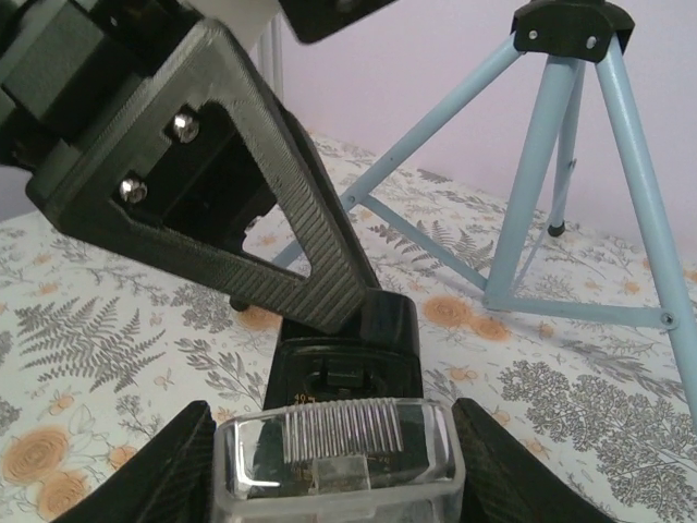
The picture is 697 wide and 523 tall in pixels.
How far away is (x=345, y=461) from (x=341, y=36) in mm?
740

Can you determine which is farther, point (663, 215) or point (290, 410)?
point (663, 215)

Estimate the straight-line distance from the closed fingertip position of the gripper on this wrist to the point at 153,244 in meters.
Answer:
0.066

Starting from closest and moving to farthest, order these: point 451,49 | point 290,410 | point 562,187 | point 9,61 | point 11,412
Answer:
point 290,410 → point 9,61 → point 11,412 → point 562,187 → point 451,49

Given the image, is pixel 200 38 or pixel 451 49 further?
pixel 451 49

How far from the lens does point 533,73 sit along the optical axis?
0.556 meters

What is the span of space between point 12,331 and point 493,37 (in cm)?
59.6

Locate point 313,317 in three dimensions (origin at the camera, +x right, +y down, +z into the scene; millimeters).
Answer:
(-9, 14, 119)

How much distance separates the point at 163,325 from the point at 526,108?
0.482 m

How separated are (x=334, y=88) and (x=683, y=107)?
47.0 cm

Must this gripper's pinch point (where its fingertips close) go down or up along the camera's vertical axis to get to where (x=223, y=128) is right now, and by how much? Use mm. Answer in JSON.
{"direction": "up", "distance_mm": 71}

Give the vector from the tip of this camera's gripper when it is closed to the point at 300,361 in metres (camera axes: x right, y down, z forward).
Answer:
(-0.010, -0.010, 0.023)

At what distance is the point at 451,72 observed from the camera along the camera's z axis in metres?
0.619

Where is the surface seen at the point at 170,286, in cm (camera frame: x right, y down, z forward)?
(-17.5, 2.4, 45.0)

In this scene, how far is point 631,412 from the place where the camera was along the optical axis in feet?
1.162

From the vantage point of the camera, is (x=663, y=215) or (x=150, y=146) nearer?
(x=150, y=146)

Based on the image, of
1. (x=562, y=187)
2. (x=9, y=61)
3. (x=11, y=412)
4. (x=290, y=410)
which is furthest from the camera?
(x=562, y=187)

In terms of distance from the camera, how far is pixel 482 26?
0.569 m

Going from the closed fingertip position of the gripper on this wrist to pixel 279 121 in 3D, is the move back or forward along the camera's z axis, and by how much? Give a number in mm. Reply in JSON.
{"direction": "forward", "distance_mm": 22}

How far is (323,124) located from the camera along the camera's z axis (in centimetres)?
80.9

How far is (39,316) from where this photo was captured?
405 mm

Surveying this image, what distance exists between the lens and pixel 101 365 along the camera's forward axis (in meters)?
0.362

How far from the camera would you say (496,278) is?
14.68 inches

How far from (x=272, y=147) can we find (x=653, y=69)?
0.516 m

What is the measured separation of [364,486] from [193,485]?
0.075ft

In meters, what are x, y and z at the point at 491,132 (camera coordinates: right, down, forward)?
(0.186, -0.168, 0.619)

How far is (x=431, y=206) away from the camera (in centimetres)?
61.5
